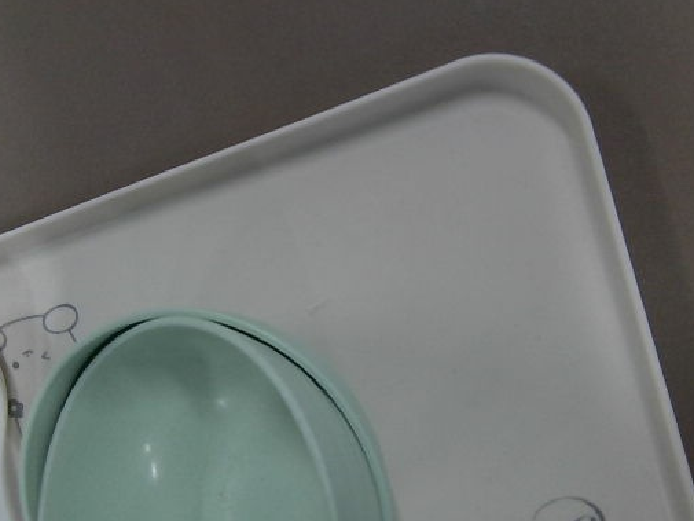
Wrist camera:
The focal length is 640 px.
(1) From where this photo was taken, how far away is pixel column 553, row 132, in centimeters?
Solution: Somewhere near 22.1 centimeters.
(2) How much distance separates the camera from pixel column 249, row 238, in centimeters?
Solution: Close to 25.1 centimeters.
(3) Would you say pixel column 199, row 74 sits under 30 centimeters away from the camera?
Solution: yes
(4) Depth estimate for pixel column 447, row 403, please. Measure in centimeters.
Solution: Estimated at 23.7 centimeters.
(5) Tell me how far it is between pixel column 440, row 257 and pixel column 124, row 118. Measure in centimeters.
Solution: My estimate is 14.2 centimeters.
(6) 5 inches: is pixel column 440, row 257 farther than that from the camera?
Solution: yes
